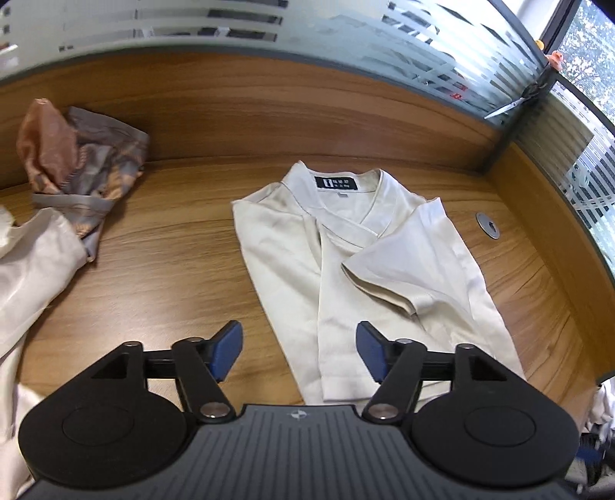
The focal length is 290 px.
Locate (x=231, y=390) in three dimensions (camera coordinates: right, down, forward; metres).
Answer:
(-0.051, 0.091, 0.183)

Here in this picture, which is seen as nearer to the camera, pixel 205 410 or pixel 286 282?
pixel 205 410

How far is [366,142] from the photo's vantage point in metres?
0.388

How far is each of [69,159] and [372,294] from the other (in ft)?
1.015

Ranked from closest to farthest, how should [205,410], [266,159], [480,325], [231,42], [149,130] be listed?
[205,410]
[231,42]
[149,130]
[480,325]
[266,159]

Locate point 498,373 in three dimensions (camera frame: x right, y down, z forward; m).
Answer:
(0.061, 0.035, 0.069)

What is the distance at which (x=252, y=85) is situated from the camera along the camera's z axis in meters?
0.260

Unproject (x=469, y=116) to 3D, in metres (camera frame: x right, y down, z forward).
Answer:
(0.300, -0.259, 0.410)

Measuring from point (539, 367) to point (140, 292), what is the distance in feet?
1.610

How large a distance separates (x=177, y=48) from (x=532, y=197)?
2.217 ft

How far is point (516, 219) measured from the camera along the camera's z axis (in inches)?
20.14

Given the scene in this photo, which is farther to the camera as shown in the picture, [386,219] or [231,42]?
[386,219]

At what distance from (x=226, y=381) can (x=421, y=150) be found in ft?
1.511

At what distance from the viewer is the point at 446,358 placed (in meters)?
0.086

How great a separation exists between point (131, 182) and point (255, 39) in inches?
7.47

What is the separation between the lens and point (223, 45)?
214 mm

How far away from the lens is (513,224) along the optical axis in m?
0.489

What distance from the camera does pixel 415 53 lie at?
0.286m

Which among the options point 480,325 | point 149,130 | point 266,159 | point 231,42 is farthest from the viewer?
point 266,159

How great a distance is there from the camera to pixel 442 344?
0.243 m

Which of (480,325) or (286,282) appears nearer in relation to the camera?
(286,282)

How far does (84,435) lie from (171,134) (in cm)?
30.1

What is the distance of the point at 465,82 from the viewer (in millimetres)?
347
